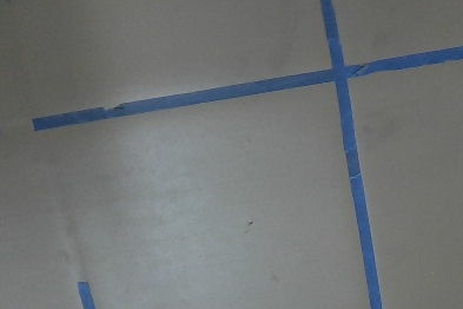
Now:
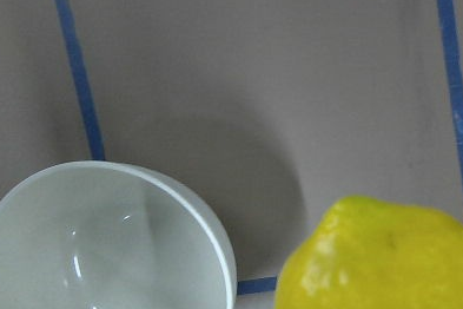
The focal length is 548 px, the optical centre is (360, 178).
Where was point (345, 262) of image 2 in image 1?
moved
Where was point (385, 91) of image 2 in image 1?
out of view
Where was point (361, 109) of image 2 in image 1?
out of view
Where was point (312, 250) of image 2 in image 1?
moved
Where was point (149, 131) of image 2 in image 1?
out of view
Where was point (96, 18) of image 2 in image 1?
out of view
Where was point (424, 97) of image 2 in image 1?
out of view
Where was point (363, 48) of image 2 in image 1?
out of view
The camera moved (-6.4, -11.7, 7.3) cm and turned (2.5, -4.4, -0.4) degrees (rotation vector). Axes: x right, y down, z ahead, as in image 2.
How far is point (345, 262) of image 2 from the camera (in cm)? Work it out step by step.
Same point in image 1: it moved, so can't triangulate
Depth by eye ≈ 12.1 cm
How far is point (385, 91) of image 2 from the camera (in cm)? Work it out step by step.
Same point in image 1: out of view, so can't triangulate
Depth by eye ≈ 35.1 cm
